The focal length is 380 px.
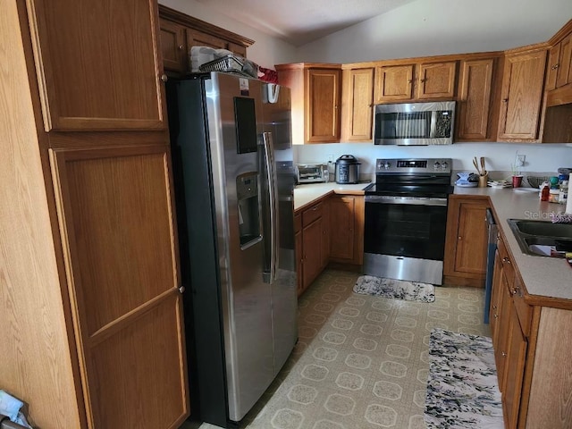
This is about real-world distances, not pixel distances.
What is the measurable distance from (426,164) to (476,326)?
5.85 ft

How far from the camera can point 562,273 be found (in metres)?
1.56

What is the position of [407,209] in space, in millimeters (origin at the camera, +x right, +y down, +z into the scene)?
(1161, -47, 3609)

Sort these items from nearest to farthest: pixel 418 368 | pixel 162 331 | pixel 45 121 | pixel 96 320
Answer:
pixel 45 121 → pixel 96 320 → pixel 162 331 → pixel 418 368

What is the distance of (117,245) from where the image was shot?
1.37 meters

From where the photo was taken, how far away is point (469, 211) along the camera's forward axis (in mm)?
3436

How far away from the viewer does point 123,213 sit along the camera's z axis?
1384mm

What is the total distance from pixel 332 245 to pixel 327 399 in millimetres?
1998

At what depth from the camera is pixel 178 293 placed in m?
1.71

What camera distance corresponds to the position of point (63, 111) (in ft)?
3.65

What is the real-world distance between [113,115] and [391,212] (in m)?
2.90

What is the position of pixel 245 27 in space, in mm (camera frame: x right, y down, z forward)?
(-357, -1646, 3309)

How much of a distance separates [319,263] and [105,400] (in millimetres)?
2563

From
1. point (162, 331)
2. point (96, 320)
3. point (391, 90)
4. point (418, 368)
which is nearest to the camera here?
point (96, 320)

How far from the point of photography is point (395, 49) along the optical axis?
156 inches

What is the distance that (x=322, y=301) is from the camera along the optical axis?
3.37 metres

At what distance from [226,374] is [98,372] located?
70cm

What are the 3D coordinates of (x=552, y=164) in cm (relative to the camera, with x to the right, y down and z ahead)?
(258, -49, 364)

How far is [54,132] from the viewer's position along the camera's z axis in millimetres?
1105

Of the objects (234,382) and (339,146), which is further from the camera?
(339,146)

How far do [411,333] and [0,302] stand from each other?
8.27ft

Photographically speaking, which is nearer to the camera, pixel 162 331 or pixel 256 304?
pixel 162 331
